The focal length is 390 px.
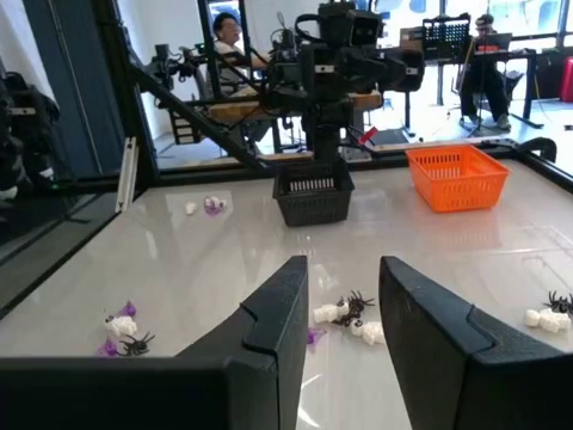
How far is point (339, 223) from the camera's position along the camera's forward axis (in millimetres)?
542

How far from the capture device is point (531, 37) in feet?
10.189

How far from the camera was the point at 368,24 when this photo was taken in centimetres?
55.1

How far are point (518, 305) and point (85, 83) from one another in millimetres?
3765

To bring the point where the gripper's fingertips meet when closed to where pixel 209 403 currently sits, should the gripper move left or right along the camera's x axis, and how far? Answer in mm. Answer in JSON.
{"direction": "left", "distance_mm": 26}

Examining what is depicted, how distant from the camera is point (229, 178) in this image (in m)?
0.784

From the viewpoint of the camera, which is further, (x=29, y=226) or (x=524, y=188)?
(x=29, y=226)

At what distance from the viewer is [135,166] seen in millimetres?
744

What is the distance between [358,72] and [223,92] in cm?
179.9

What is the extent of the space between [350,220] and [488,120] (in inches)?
135.51

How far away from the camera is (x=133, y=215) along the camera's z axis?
669 mm

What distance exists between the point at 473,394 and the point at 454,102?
3.903m

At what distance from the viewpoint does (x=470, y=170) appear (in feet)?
2.009

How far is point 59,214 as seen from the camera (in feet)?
2.413

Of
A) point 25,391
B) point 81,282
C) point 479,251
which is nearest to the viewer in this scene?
point 25,391

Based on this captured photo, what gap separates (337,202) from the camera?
0.529m

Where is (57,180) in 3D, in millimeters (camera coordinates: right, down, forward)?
(-484, -73, 860)

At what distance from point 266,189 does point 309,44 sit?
268 millimetres

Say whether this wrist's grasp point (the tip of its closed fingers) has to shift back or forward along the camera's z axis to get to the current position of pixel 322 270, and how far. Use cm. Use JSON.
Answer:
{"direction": "forward", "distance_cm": 33.1}

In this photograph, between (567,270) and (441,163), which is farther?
(441,163)

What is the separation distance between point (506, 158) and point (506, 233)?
31.9 centimetres

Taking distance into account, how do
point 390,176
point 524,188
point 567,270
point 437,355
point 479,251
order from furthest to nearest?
point 390,176, point 524,188, point 479,251, point 567,270, point 437,355

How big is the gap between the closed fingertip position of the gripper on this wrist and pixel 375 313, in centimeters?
27.1

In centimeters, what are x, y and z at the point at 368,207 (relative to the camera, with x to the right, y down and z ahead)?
(12.5, -1.2, 58.2)

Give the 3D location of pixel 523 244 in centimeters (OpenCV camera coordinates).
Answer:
(27.8, 3.4, 43.3)

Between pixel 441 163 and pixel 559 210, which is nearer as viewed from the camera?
pixel 559 210

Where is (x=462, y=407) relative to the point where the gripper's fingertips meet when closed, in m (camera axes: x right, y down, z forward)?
(0.010, 0.013, -0.047)
